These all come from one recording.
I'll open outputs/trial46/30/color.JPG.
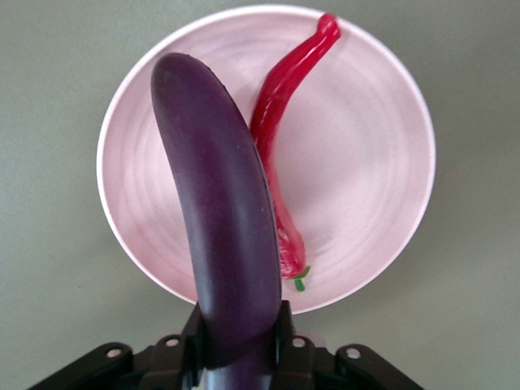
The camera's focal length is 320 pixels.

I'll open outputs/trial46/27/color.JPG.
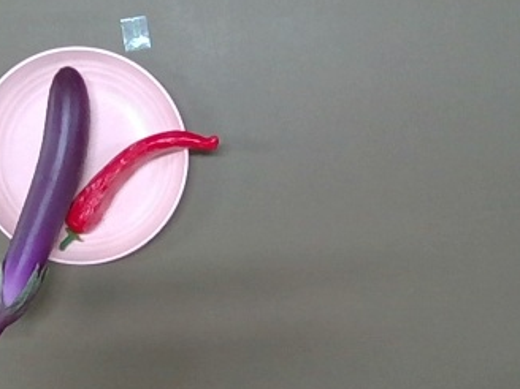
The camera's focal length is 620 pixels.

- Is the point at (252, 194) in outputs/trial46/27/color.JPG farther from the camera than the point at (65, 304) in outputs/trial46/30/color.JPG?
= yep
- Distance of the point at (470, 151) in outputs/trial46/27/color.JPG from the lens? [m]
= 0.602
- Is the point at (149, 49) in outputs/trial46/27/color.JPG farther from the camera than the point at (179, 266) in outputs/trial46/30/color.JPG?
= yep
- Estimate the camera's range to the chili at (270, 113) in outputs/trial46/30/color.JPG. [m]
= 0.178
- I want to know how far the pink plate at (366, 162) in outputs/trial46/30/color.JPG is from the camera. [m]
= 0.199
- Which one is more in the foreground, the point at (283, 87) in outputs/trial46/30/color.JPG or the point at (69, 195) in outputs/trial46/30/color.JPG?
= point at (283, 87) in outputs/trial46/30/color.JPG
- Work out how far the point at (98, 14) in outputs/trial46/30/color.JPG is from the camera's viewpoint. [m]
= 0.161
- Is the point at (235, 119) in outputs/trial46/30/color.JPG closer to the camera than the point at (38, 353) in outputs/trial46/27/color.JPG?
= yep
